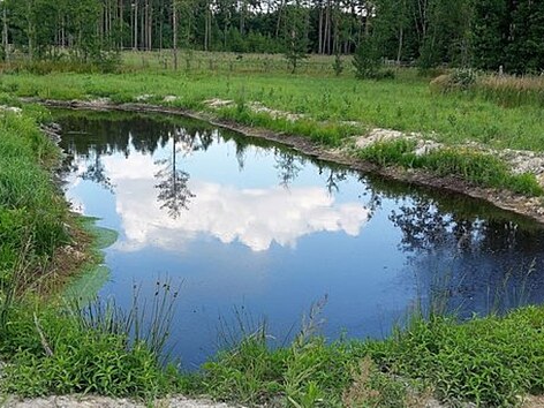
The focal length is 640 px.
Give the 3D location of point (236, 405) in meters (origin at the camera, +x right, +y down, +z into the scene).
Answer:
(-0.25, 1.42, 4.56)

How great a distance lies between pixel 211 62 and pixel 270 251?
33018mm

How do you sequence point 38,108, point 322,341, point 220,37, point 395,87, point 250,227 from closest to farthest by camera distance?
point 322,341, point 250,227, point 38,108, point 395,87, point 220,37

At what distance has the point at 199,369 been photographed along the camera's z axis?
5286mm

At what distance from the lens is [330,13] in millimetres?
57373

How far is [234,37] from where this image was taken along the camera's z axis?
55.2 metres

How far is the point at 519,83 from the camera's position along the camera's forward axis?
20590mm

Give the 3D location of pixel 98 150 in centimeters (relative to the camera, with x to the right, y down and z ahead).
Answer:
(-464, -144, 1752)

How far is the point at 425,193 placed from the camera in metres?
12.8

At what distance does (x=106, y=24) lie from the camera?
51248 mm

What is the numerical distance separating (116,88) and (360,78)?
14259 mm

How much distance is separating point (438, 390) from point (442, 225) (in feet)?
21.2

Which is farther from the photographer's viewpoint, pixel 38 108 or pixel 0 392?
pixel 38 108

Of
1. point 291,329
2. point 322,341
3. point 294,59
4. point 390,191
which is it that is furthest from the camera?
point 294,59

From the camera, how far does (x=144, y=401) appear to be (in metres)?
4.49

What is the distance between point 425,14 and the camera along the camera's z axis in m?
41.5

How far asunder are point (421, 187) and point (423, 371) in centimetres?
871

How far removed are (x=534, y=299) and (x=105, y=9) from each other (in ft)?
169

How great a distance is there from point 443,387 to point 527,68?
93.5 feet

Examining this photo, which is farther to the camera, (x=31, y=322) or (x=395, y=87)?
(x=395, y=87)

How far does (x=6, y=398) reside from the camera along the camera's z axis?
4064 millimetres

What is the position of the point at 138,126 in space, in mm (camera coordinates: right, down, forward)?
(-4377, -2565, 21466)

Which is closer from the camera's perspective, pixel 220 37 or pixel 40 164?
pixel 40 164
